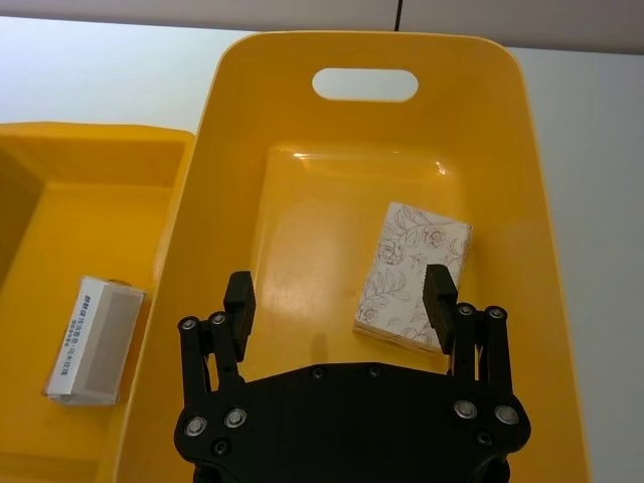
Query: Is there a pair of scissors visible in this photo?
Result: No, there are no scissors visible in the photo.
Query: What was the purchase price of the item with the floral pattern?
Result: The photo cannot show that.
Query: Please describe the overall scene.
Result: Two yellow-orange plastic bins rest on a pale surface, with a black two-fingered gripper extending into view from the bottom. The central bin holds a whitish rectangular item with a floral line pattern. The bin on the left, only partly in view, holds a small box with a transparent-looking side and printed text along another.
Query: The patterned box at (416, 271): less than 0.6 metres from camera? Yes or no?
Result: Yes
